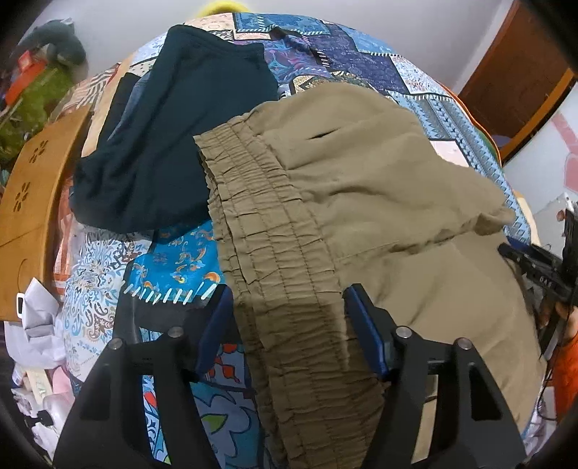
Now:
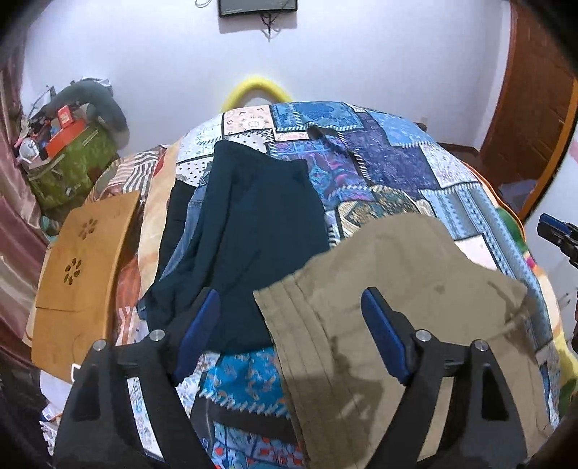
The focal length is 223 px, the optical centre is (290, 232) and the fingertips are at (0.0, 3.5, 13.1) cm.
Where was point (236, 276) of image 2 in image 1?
[172, 143]
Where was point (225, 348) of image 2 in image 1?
[155, 228]
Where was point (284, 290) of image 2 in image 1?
[231, 130]
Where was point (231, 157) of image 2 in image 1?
[183, 36]
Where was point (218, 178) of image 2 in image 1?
[166, 53]
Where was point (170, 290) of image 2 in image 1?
[98, 160]
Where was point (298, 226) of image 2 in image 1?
[247, 95]
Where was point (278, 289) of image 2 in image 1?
[223, 130]
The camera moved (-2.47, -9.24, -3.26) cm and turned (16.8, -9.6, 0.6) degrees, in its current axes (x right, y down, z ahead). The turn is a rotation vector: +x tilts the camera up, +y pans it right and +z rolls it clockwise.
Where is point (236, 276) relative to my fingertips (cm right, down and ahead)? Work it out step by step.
Match in image 1: (172, 143)
Lens distortion: too large to triangulate
Depth by eye ≈ 28.4 cm
Right of the camera ≈ -7.0 cm
Down from the camera ≈ 5.8 cm
From the fingertips = (right, down, depth) − fingertips = (-7.0, 5.8, 28.4) − (0.0, 3.5, 13.1) = (-7.0, 2.3, 15.3) cm
Between the fingers? no
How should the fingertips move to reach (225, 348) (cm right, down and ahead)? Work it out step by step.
Match in image 1: (155, 228)
Lens distortion: too large to triangulate
Depth by eye ≈ 25.0 cm
Right of the camera ≈ -8.2 cm
Down from the camera ≈ 14.9 cm
From the fingertips = (right, down, depth) − fingertips = (-8.2, 14.9, 25.0) − (0.0, 3.5, 13.1) = (-8.2, 11.4, 11.9) cm
Between the fingers? no
